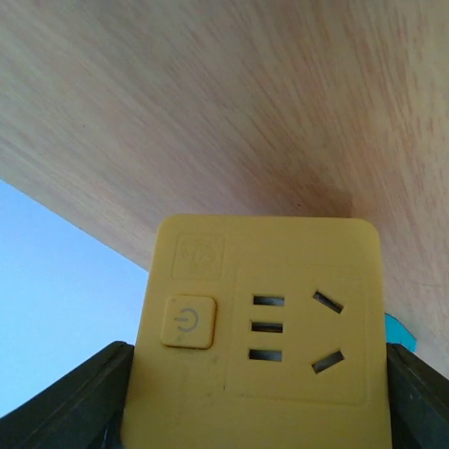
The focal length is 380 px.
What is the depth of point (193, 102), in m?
0.093
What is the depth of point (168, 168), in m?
0.130
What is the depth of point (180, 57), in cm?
8.1
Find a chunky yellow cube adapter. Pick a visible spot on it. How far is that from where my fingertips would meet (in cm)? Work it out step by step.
Where the fingertips would meet: at (255, 359), depth ≈ 9.5 cm
Chunky yellow cube adapter: at (259, 359), depth ≈ 8.5 cm
Ahead = object depth - fingertip depth = 8.5 - 9.5 = -1.0 cm
Right of the fingertips ≈ 0.1 cm
Down from the fingertips ≈ -0.4 cm
Total distance = √(ahead² + right² + down²) = √((-1.0)² + 0.1² + (-0.4)²) = 1.1 cm
